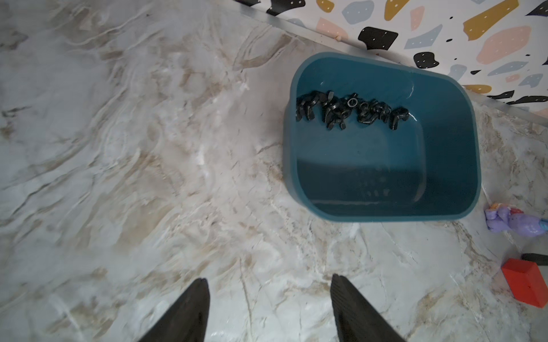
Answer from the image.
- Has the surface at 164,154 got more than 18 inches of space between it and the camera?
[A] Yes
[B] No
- [B] No
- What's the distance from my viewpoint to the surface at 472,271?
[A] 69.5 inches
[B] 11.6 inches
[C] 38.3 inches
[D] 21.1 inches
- [B] 11.6 inches
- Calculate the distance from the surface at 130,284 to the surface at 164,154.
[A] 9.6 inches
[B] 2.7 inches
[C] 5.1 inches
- [C] 5.1 inches
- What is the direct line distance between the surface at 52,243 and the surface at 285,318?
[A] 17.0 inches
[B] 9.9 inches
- [B] 9.9 inches
